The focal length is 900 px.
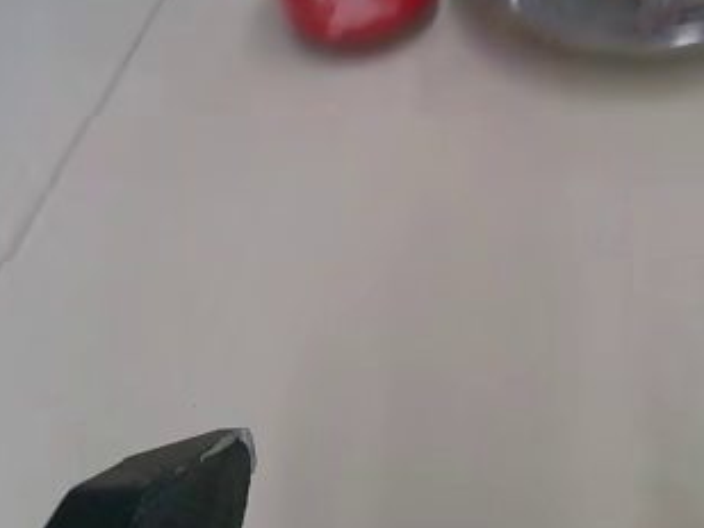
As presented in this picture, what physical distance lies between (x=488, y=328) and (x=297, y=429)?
0.057m

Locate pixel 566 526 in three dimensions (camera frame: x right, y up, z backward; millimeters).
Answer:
(48, -60, -196)

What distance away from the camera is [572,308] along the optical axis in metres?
0.239

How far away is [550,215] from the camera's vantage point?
26.6 cm

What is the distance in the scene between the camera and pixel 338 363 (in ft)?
0.802

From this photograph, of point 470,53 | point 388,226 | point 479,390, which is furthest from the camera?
point 470,53

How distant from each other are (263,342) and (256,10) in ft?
0.547

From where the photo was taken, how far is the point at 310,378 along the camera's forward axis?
0.243 meters

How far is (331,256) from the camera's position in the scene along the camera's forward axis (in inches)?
10.74

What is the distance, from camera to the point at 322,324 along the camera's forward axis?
25.5 centimetres

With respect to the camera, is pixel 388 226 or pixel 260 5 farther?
pixel 260 5

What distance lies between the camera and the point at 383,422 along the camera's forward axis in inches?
8.95

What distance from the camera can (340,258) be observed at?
271mm

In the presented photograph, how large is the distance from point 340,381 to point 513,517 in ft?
0.204

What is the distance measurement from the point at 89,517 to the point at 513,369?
0.167m

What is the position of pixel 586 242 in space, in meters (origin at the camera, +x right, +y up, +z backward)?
(0.067, 0.006, -0.255)

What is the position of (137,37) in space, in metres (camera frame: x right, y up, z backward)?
(-0.080, 0.086, -0.374)

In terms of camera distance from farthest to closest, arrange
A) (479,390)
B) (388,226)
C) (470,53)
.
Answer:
(470,53)
(388,226)
(479,390)

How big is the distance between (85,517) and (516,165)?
8.96 inches

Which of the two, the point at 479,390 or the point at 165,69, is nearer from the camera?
the point at 479,390

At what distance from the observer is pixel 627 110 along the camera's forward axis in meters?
0.290

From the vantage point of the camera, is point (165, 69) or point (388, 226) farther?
point (165, 69)

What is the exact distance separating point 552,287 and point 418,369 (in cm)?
4.5
